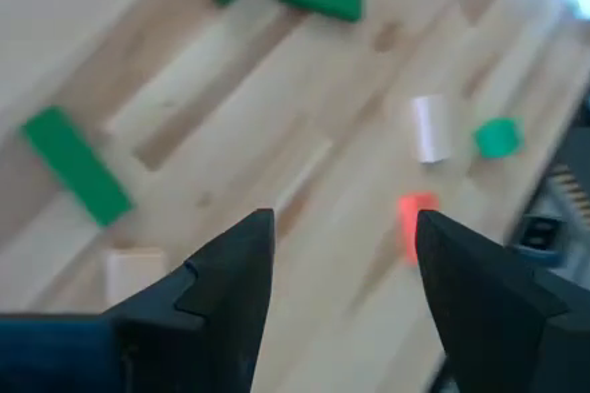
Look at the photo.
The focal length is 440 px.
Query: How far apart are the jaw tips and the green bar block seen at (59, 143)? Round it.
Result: Roughly 21 centimetres.
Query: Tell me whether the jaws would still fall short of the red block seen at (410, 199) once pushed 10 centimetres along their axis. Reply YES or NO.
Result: YES
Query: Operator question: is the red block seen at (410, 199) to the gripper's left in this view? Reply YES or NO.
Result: NO
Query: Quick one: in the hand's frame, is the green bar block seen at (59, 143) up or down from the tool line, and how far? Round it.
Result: Down 2 centimetres.
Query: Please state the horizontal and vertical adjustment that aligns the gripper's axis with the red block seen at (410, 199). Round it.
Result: Right 8 centimetres, then down 12 centimetres.
